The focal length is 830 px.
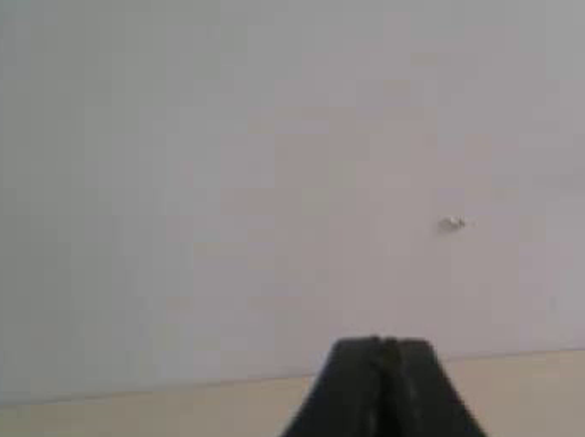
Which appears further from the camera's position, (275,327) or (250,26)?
(275,327)

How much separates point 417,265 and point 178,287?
0.189 meters

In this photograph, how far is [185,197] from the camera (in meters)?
0.642

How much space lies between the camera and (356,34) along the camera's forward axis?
608 mm

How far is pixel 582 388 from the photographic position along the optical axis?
0.650 meters

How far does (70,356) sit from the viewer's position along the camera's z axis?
2.227 ft

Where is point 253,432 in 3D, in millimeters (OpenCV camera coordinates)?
(-27, 154, 620)

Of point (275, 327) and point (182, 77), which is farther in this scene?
point (275, 327)

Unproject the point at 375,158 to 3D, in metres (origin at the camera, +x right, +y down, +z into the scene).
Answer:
(0.064, -0.046, 0.640)

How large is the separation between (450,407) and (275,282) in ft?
1.886

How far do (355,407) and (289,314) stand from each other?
586 millimetres

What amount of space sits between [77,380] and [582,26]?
18.86 inches

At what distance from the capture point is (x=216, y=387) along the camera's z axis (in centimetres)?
69.6

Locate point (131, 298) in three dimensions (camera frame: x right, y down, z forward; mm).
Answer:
(-123, 61, 666)

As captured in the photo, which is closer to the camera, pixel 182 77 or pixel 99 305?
pixel 182 77

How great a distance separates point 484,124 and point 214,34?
0.215 meters

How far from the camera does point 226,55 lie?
60.9cm

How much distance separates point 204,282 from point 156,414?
10.5 cm

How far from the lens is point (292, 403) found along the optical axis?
656 mm

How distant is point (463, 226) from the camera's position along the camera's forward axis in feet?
2.172

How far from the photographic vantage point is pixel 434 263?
0.671 metres
